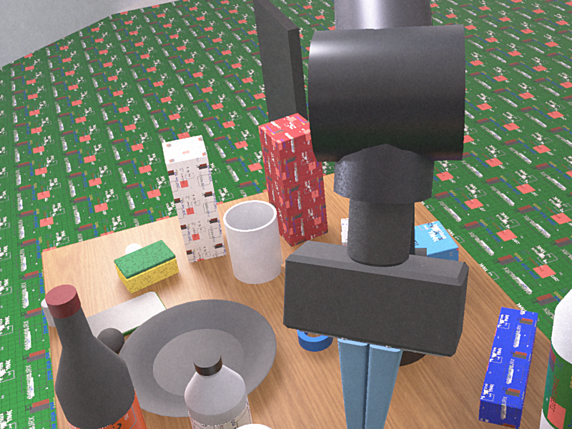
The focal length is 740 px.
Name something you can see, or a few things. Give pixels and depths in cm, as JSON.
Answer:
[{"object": "box", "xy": [194, 198], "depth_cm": 115.9}, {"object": "plate", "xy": [188, 332], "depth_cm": 107.9}, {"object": "bottle", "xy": [90, 371], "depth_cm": 73.5}]

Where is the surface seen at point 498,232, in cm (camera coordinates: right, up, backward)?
(75.8, -6.5, -262.5)

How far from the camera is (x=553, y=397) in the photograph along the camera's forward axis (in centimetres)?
81.2

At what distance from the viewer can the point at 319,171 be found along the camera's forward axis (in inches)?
46.49

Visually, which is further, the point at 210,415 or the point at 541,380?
the point at 541,380

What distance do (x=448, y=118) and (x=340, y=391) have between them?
1.872ft

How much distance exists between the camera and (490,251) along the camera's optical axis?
254.4cm

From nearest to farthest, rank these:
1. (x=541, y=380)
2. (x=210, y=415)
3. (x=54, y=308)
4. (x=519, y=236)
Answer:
(x=54, y=308) → (x=210, y=415) → (x=541, y=380) → (x=519, y=236)

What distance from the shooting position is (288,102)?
7.848ft

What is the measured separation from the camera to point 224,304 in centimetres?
110.2

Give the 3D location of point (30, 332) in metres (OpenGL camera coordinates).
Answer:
(-0.850, -0.393, -2.450)

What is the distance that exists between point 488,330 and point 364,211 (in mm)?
573

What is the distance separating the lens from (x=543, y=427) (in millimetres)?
858

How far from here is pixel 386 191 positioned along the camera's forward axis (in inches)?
19.77

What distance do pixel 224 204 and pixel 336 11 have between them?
0.832m

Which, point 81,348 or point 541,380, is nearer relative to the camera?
point 81,348

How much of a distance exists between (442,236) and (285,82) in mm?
1350

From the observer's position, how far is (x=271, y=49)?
2.421 metres
